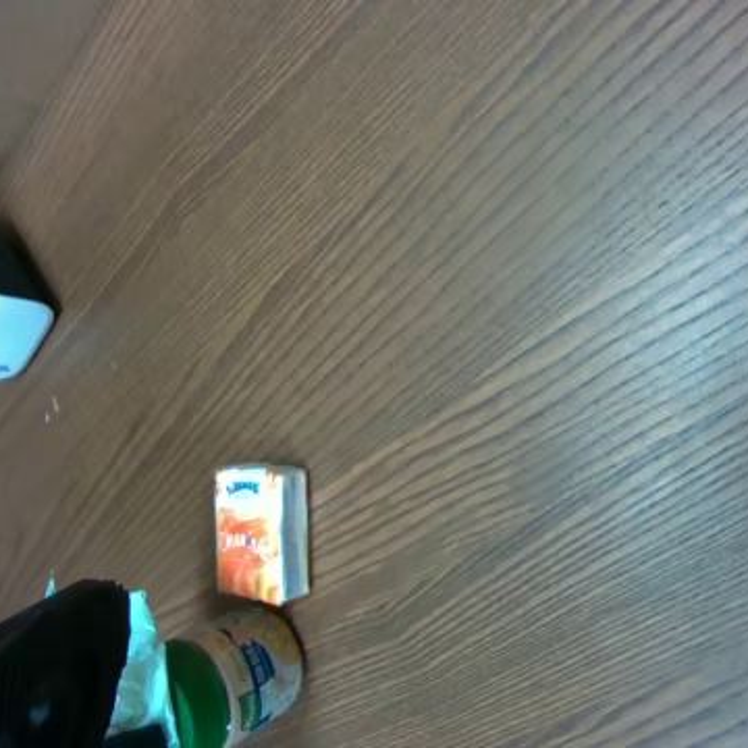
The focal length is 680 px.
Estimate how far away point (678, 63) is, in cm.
29.0
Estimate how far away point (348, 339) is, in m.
0.381
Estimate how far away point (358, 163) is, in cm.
37.4
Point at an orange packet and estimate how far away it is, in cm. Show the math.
Pixel: (262, 564)
Opposite edges: (260, 466), (263, 599)
Size in the image = √((263 − 260)² + (599 − 466)²) = 133 px
Actual size ≈ 7.6 cm
Depth = focal length × actual size / size in the image = 680 × 7.6 / 133 = 38.9 cm
